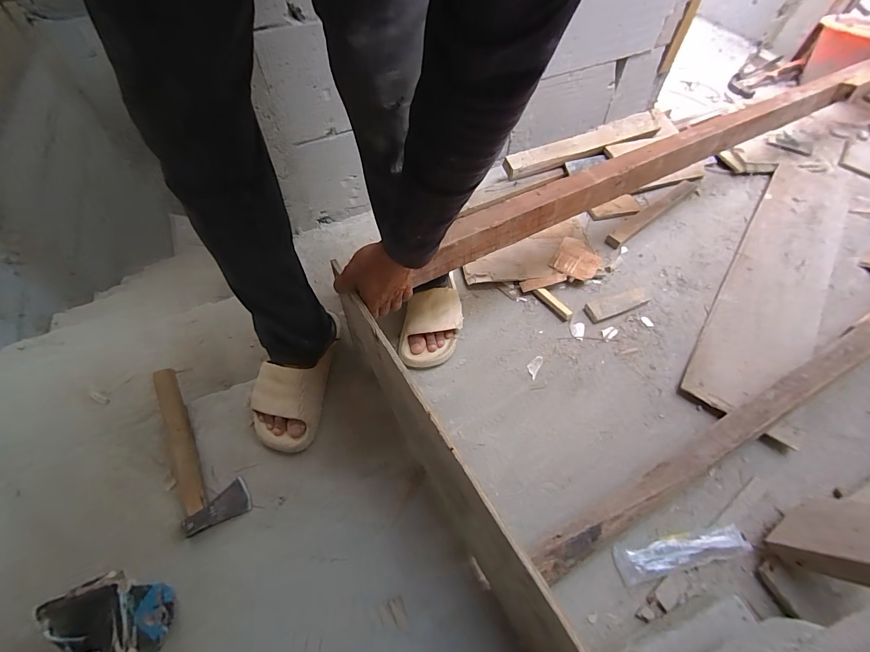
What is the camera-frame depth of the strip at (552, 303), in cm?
83.5
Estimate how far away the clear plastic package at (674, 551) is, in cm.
56.5
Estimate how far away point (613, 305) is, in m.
0.832
